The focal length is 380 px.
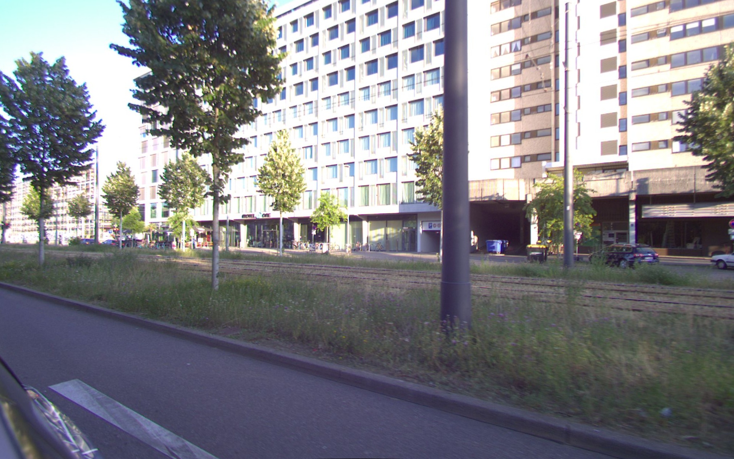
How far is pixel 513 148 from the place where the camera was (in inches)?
1810

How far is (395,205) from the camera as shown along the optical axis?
137 feet

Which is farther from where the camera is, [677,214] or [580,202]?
[677,214]

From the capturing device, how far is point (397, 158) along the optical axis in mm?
41397

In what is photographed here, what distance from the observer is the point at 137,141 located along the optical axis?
78414mm

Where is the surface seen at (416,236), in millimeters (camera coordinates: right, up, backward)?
(6123, -955, -42376)

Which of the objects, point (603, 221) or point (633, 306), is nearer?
point (633, 306)

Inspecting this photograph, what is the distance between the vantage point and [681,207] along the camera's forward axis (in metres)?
28.4

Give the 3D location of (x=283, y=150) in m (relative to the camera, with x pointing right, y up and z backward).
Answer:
(-4.44, 4.30, -21.84)

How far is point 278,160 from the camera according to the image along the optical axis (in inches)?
838

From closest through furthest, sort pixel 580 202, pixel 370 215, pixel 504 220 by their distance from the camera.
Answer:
pixel 580 202 < pixel 370 215 < pixel 504 220

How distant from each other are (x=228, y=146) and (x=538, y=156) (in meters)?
44.2

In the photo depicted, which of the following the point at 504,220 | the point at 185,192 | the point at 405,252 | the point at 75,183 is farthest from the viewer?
the point at 504,220

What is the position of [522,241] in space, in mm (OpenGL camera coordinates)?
(18917, -1569, -44873)

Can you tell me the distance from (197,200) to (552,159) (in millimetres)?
37761

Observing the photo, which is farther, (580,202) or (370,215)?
(370,215)

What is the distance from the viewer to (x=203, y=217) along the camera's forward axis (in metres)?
61.3

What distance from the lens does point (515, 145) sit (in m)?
45.8

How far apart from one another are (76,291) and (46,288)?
1.66m

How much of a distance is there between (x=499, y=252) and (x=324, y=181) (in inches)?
874

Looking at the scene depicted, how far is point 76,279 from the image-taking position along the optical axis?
9645 mm

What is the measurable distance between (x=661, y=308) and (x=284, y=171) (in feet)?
60.8

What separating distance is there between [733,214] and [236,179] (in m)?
54.6
